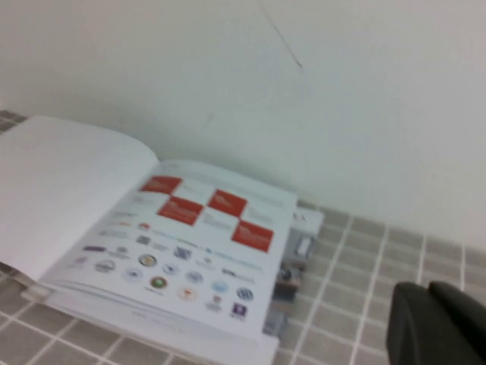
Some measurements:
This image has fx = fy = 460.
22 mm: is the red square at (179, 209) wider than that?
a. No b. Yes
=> b
